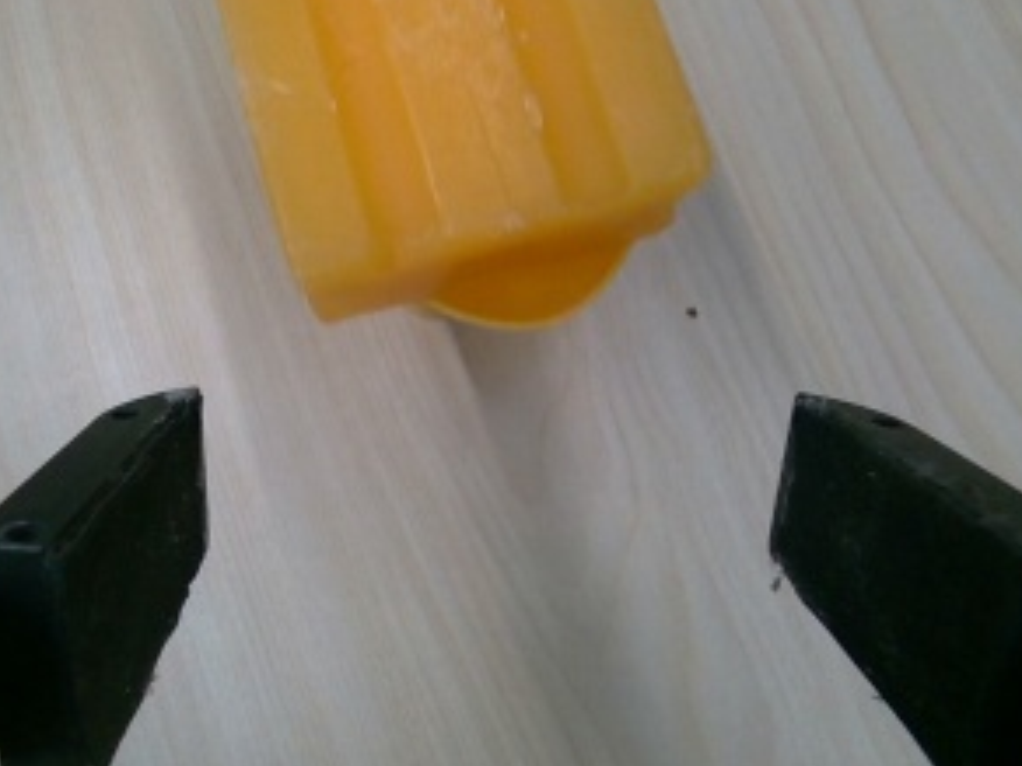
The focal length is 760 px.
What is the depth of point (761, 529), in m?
0.193
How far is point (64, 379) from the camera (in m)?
0.207
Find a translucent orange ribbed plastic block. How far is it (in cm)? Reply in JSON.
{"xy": [481, 138], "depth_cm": 12.0}
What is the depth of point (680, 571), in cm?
19.2
